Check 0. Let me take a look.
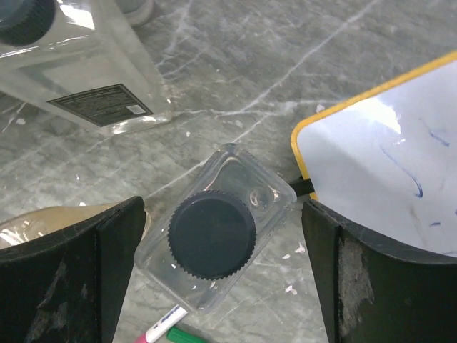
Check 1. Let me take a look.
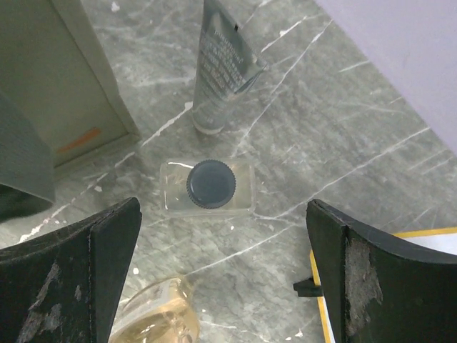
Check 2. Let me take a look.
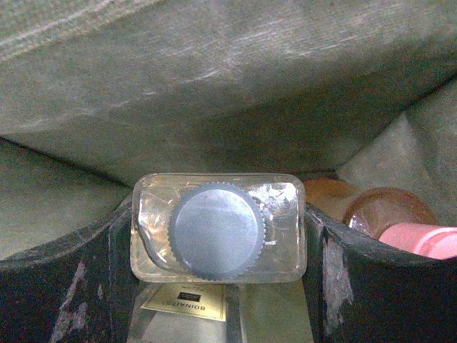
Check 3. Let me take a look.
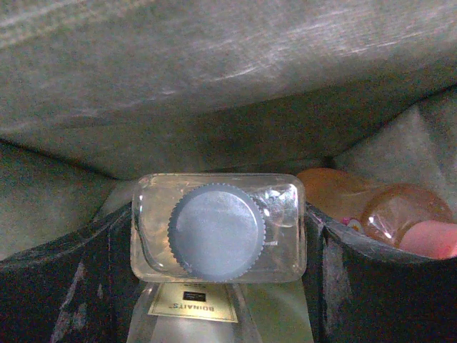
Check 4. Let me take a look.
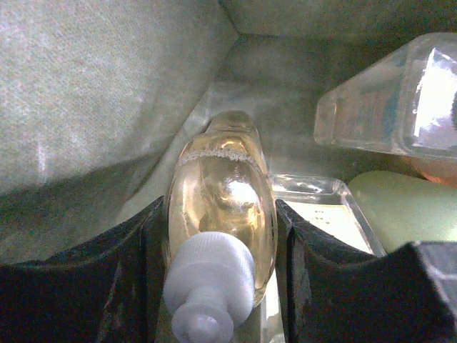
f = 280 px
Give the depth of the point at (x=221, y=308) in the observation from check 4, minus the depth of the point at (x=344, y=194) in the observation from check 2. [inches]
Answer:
-3.1
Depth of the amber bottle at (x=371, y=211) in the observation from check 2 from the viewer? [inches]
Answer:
5.0
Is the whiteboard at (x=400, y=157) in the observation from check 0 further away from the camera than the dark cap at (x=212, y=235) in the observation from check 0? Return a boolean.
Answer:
true
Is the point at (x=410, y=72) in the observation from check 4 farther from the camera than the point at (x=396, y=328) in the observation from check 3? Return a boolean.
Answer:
true
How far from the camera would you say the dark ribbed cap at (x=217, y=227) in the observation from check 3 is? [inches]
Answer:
3.7
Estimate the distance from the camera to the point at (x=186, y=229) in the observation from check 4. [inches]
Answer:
4.4
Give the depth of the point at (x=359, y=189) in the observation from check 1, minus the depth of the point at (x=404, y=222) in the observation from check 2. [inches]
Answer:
12.1
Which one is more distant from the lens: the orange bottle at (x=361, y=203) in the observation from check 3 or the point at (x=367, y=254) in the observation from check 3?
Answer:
orange bottle at (x=361, y=203) in the observation from check 3
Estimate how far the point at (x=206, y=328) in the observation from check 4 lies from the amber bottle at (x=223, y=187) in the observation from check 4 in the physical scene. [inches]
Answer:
2.2
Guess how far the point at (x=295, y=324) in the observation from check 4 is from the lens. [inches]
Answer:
4.1
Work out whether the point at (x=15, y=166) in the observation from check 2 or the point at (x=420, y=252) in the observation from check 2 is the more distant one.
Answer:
point at (x=15, y=166) in the observation from check 2
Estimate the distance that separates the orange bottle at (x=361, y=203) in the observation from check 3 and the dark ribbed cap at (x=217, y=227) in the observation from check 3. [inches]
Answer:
3.0
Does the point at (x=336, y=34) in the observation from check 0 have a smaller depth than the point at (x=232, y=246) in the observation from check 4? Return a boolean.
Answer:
false
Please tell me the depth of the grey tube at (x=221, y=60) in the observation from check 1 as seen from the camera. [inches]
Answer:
9.5
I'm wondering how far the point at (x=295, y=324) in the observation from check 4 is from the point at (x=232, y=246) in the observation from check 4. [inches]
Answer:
1.6
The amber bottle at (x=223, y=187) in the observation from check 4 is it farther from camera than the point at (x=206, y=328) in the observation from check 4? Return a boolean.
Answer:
true
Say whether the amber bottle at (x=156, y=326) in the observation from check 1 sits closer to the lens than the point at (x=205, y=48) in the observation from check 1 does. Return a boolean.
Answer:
true
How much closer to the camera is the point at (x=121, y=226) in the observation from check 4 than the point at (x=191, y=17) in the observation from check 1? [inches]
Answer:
12.6
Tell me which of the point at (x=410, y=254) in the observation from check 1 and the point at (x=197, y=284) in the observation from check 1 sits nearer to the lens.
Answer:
point at (x=410, y=254) in the observation from check 1
